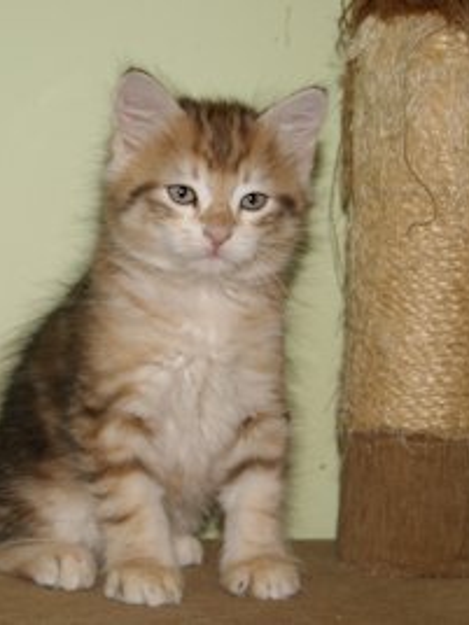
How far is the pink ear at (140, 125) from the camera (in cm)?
68.3
